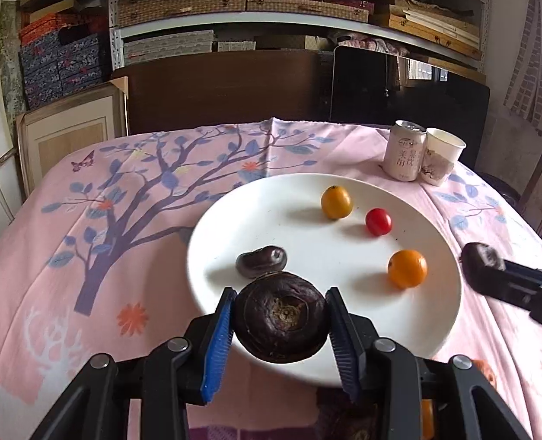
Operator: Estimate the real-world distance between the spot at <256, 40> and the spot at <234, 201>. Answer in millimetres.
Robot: 1126
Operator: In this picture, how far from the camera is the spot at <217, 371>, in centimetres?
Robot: 8
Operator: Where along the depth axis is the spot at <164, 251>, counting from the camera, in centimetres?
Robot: 26
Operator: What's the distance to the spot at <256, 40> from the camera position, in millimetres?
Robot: 1049
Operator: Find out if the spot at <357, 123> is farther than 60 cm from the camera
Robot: yes
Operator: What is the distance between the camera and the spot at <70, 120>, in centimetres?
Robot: 86
